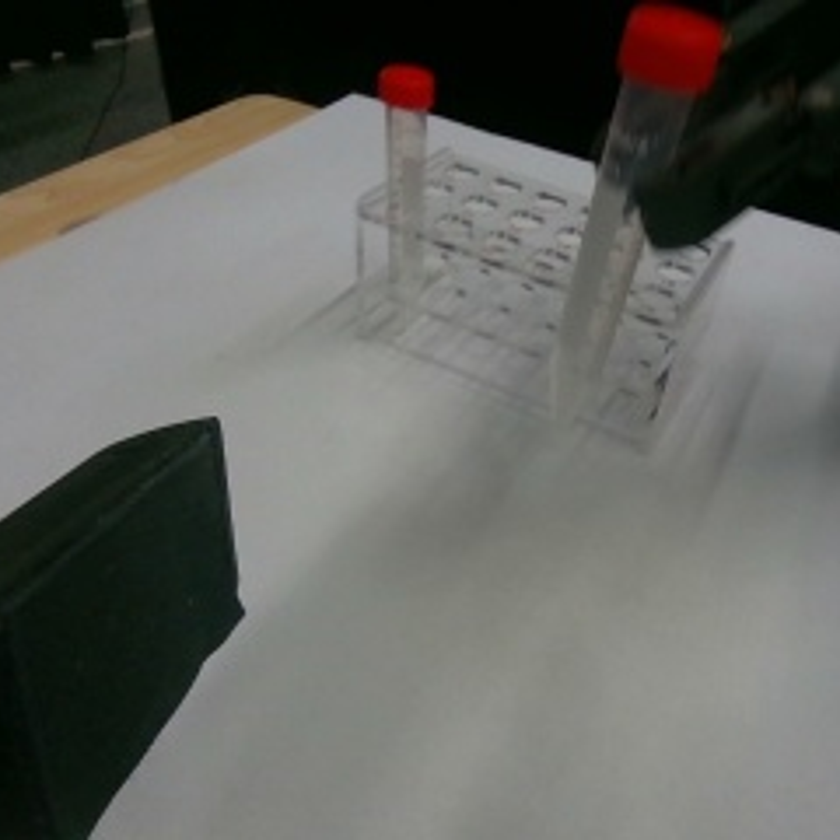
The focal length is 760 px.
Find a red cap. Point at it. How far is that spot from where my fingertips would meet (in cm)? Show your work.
Where the fingertips would meet: pixel (602, 464), depth ≈ 11.2 cm
Red cap: pixel (673, 36), depth ≈ 15.5 cm
Forward = object depth - fingertip depth = 15.5 - 11.2 = 4.3 cm
Right of the fingertips ≈ 1.9 cm
Down from the fingertips ≈ -8.5 cm
Straight-line distance = √(forward² + right² + down²) = √(4.3² + 1.9² + (-8.5)²) = 9.7 cm
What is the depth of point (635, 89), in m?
0.165
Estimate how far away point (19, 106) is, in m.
1.898
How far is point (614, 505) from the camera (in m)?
0.315
